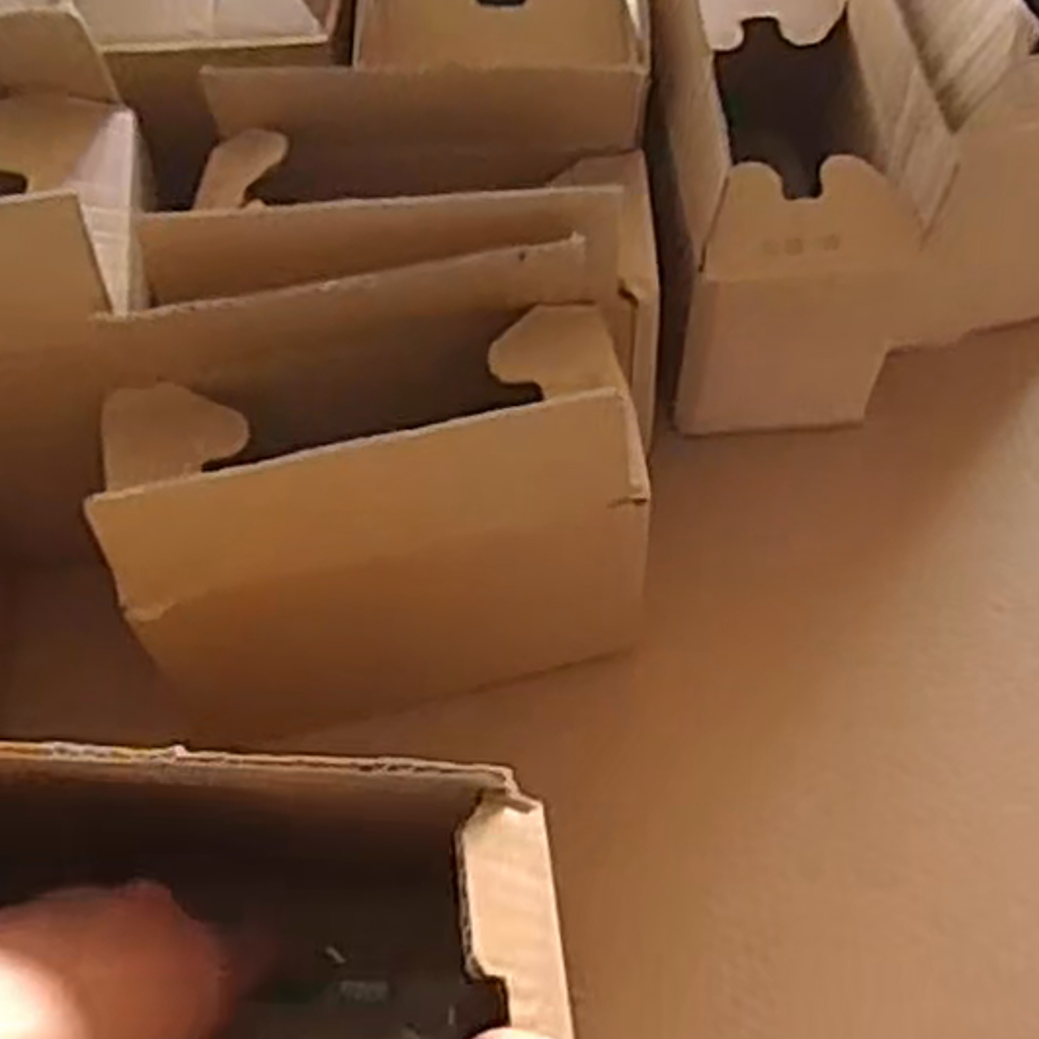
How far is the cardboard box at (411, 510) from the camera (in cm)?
52.1
